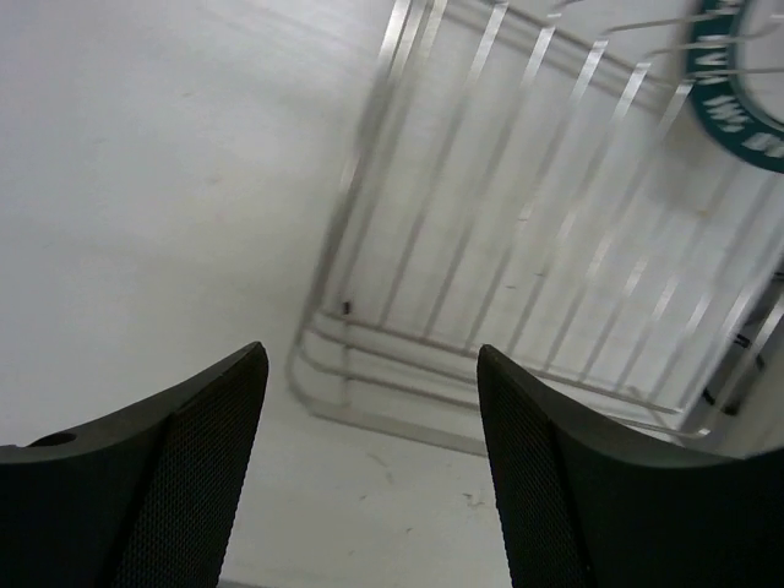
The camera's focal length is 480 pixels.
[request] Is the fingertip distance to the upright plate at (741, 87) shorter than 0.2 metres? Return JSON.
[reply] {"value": false}
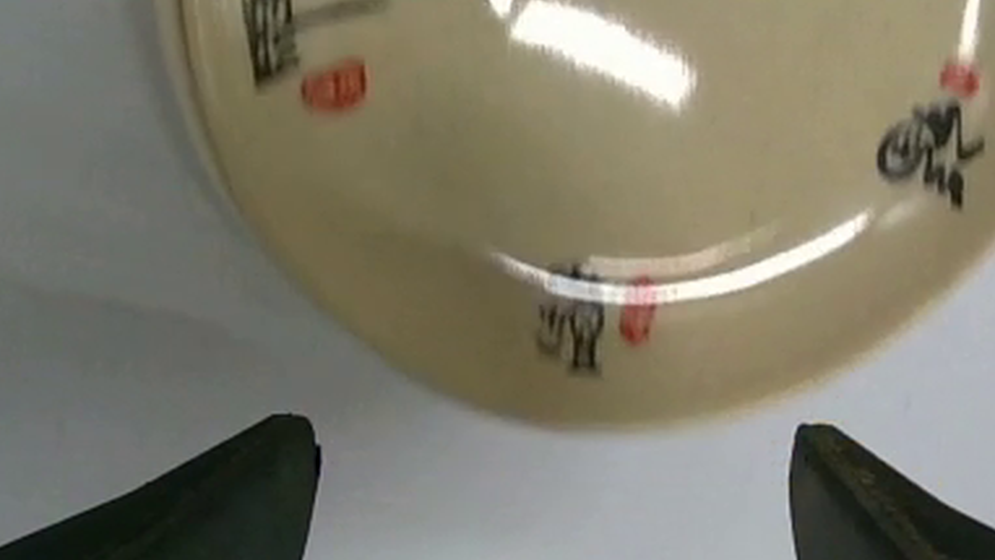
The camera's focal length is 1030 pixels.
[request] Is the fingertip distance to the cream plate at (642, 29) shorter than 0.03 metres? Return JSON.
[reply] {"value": false}
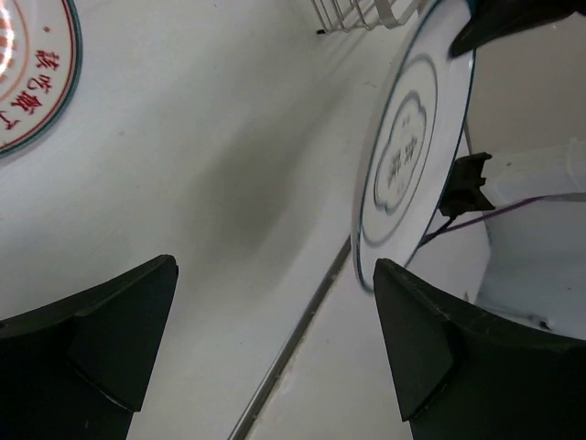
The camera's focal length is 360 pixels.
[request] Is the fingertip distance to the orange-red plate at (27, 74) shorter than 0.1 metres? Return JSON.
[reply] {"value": false}
